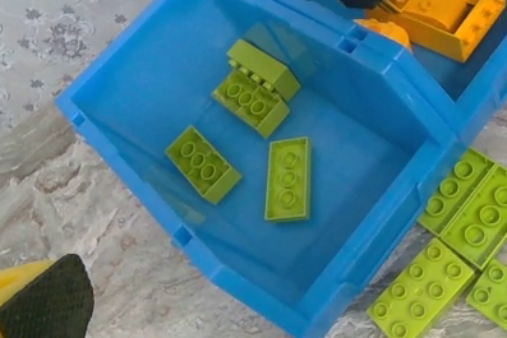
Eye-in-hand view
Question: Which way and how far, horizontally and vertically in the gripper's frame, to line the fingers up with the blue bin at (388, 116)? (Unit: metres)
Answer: Right by 0.041 metres, down by 0.080 metres.

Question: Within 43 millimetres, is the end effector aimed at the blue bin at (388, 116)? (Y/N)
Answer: N.

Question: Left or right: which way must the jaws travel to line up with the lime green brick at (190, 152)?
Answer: Left.

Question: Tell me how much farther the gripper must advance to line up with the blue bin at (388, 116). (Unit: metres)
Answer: 0.226 metres.

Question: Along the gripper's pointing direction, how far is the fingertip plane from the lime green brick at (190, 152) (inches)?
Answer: 11.4 inches.

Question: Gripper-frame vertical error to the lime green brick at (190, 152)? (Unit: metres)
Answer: Down by 0.147 metres.

